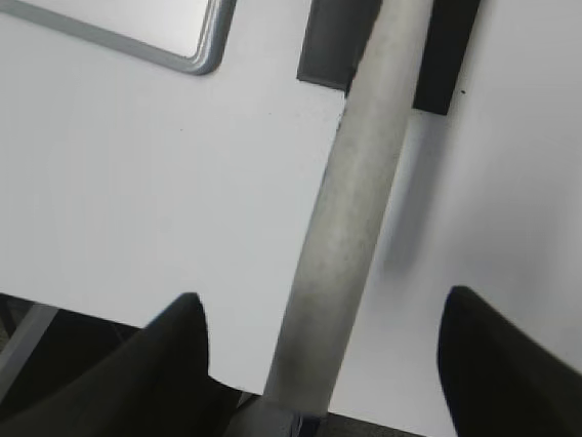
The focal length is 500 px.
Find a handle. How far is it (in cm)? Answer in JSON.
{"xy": [344, 217], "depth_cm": 12.0}
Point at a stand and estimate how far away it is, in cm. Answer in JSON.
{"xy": [338, 38], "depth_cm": 24.8}
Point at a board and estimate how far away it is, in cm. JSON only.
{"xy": [194, 54], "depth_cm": 25.2}
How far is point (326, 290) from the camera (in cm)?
12.3
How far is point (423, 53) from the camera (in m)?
0.248
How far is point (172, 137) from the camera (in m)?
0.270
